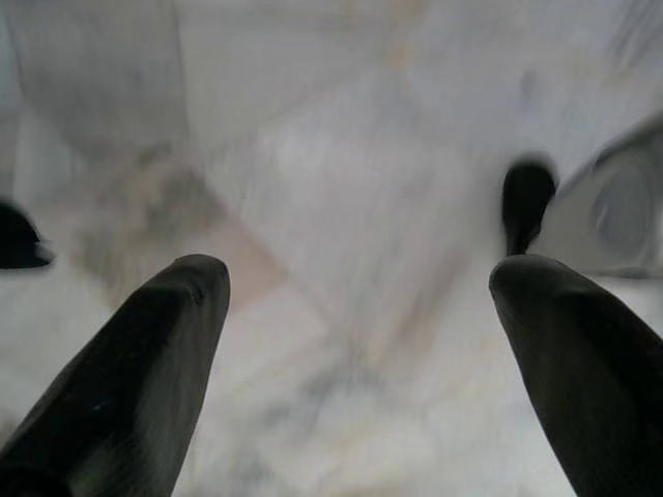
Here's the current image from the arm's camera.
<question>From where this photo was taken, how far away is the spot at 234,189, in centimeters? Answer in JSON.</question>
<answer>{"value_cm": 63.7}</answer>
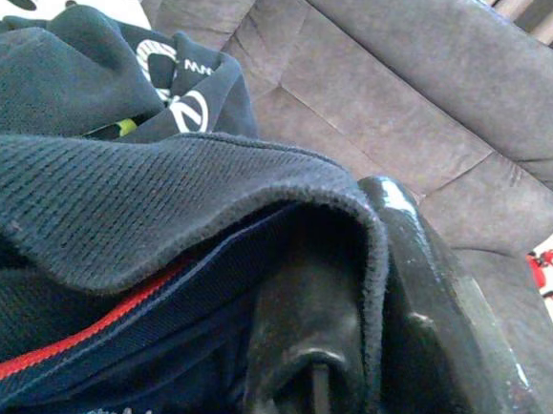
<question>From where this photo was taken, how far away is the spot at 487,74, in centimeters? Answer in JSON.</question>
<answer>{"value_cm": 79.9}</answer>
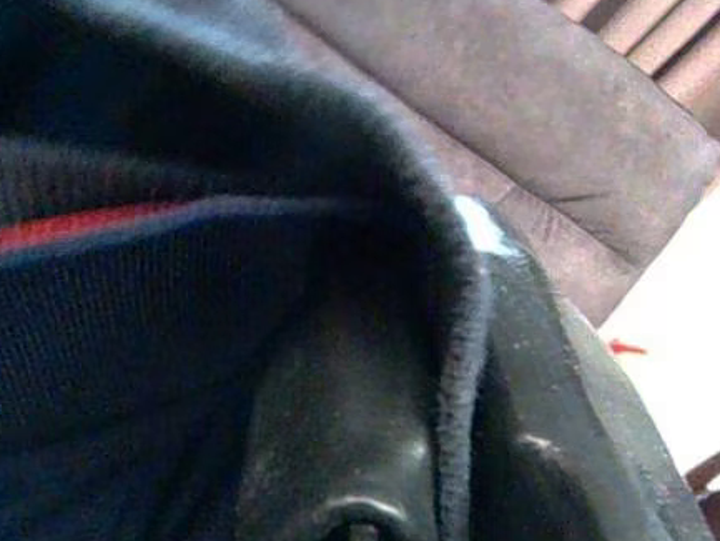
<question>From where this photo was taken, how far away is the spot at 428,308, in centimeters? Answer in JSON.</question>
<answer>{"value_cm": 6.2}</answer>
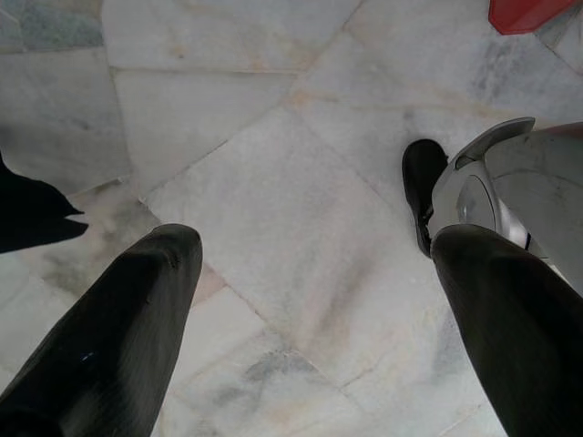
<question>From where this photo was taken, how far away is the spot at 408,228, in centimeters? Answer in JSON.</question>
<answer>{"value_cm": 60.7}</answer>
